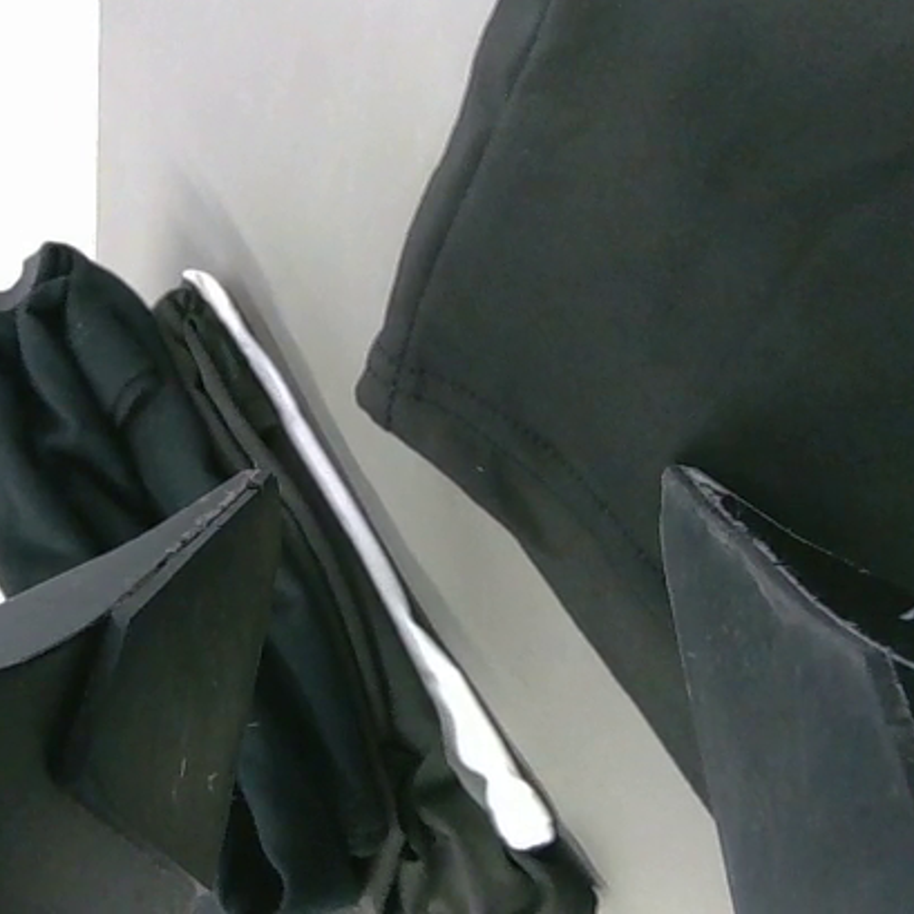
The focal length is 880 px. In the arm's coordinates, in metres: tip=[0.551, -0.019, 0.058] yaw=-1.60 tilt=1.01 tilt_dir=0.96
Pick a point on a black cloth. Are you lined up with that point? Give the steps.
Black cloth: pixel (792, 215)
Spot straight below the gripper: (580, 449)
Gap right in the image ~ 0.038 m
Gap up in the image ~ 0.050 m
Image right, in the arm's axes = (cos(yaw), sin(yaw)) = (cos(-1.60), sin(-1.60)) = (-0.029, -1.000)
Image up, in the arm's axes = (-sin(yaw), cos(yaw)) = (1.000, -0.029)
Move = gap right * image right + gap up * image up = 0.038 * (-0.029, -1.000) + 0.050 * (1.000, -0.029) = (0.049, -0.039) m
Target = tip + move = (0.551, -0.019) + (0.049, -0.039) = (0.600, -0.058) m
Length of the move = sqrt(0.049**2 + (-0.039)**2) = 0.063 m
Lined up (within 0.02 m)? 0.063 >= 0.02, so no
